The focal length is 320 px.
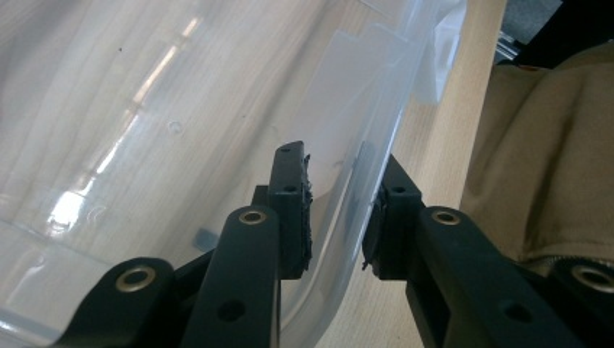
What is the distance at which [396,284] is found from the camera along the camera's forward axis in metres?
0.17

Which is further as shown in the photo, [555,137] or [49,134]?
[555,137]

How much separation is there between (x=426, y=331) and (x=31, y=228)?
0.17 m

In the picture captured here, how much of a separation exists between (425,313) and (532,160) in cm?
21.9

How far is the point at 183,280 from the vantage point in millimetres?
67

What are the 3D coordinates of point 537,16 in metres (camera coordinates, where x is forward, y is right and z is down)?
(1.212, 0.897, -0.611)

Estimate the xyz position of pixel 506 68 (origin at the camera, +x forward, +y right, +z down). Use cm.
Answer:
(30.8, 19.7, -10.4)

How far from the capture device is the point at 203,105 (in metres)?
0.17

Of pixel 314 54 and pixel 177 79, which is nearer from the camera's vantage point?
pixel 177 79

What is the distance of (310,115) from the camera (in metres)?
0.19

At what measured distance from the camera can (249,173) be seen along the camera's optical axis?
169mm

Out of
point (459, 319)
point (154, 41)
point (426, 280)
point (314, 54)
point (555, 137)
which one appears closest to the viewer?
point (459, 319)

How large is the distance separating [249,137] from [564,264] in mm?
144

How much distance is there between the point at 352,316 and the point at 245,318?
129 millimetres

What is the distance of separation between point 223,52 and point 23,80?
0.323 feet

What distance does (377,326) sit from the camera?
165 millimetres

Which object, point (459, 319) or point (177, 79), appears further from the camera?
point (177, 79)

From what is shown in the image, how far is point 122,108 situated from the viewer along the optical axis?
16.1cm

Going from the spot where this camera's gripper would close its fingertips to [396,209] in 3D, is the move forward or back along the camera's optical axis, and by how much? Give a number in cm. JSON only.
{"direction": "back", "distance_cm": 2.5}

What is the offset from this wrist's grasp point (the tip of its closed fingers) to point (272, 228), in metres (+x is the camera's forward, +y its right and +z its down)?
(-0.035, -0.013, 0.017)

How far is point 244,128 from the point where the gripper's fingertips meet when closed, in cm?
8.0

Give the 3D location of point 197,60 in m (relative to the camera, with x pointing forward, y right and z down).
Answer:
(0.178, -0.062, -0.065)

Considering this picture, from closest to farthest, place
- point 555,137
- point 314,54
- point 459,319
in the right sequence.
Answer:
point 459,319
point 314,54
point 555,137

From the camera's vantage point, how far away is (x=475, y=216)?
232 mm

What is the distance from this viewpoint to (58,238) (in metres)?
0.14

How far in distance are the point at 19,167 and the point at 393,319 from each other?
7.78 inches

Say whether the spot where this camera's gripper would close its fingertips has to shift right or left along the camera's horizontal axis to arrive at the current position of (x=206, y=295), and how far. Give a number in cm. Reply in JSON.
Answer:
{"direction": "left", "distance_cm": 2.2}
